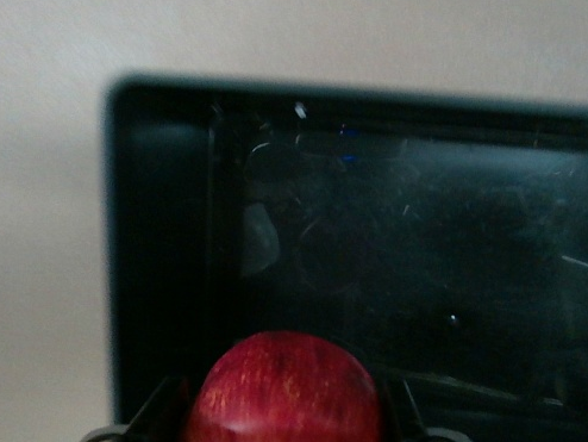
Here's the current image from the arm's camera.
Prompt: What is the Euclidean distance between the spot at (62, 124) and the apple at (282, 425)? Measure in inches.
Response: roughly 9.5 in

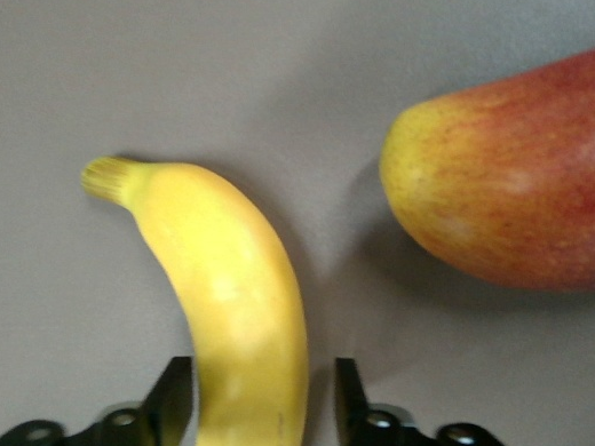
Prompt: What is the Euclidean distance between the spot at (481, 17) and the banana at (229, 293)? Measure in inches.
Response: roughly 5.1 in

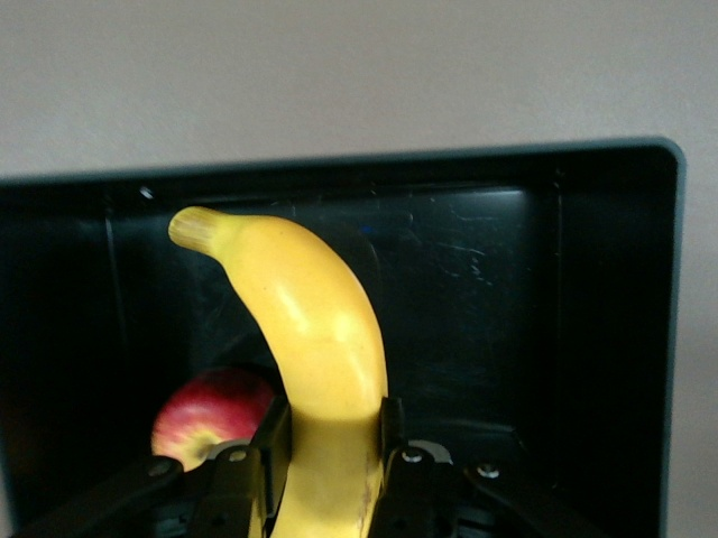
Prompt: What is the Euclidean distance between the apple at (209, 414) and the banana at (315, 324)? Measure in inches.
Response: roughly 5.4 in

